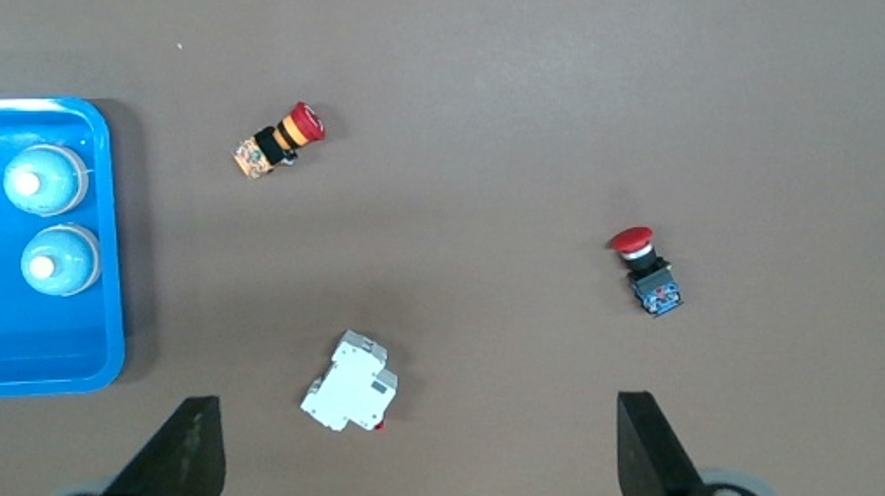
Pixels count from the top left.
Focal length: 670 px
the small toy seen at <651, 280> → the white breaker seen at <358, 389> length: 0.283 meters.
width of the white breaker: 0.061 meters.
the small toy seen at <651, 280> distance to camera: 0.614 meters.
